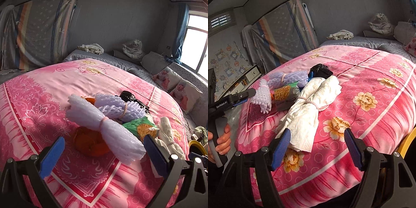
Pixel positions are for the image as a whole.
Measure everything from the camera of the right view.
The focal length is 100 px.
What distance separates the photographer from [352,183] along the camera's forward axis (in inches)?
3.93

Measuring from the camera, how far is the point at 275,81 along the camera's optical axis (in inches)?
10.52

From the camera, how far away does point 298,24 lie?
1.483 meters

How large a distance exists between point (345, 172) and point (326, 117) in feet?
0.340

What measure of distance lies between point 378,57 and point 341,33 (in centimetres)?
162.4

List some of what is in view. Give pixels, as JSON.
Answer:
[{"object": "foam net", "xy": [262, 97]}]

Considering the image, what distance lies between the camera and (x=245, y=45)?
212.5 cm

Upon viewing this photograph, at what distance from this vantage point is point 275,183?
0.115 metres

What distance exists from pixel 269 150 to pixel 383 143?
0.504 feet

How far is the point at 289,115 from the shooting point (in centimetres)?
16.4

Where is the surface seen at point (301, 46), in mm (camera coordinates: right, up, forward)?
(-228, 1224, 1830)

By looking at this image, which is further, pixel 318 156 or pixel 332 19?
pixel 332 19

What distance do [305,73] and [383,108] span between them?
20.8 centimetres

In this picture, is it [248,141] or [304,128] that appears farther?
[248,141]

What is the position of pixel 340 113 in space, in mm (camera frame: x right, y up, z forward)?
(52, -18, 175)

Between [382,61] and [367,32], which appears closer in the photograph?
[382,61]

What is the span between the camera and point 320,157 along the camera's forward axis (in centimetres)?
12.9

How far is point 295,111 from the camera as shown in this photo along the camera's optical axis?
0.556ft
